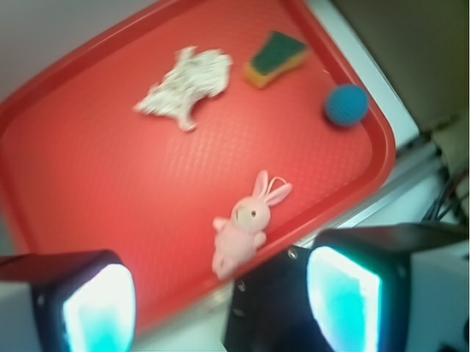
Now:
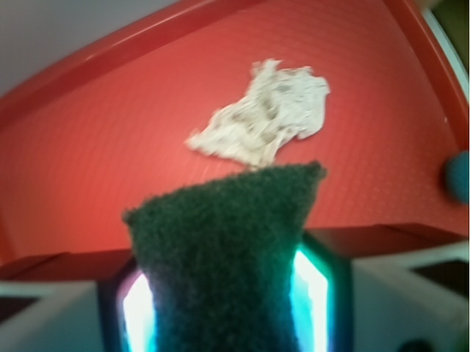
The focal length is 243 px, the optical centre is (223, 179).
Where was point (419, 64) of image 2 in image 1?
[299, 36]
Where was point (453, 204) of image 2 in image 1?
[339, 130]
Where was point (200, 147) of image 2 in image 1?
[145, 109]
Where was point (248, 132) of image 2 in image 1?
[175, 96]
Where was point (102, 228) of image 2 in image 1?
[86, 177]
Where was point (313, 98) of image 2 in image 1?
[218, 69]
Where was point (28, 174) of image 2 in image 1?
[33, 147]
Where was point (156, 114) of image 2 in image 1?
[117, 95]
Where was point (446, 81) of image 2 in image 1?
[318, 42]
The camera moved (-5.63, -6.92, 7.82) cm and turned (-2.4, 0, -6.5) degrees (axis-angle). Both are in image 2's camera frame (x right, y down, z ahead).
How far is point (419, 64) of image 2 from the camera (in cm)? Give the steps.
In image 1: (299, 36)
Lens distortion: too large to triangulate
Depth by eye ≈ 18.3 cm
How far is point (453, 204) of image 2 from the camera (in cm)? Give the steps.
In image 1: (339, 130)
Lens distortion: too large to triangulate
Depth by eye ≈ 18.0 cm
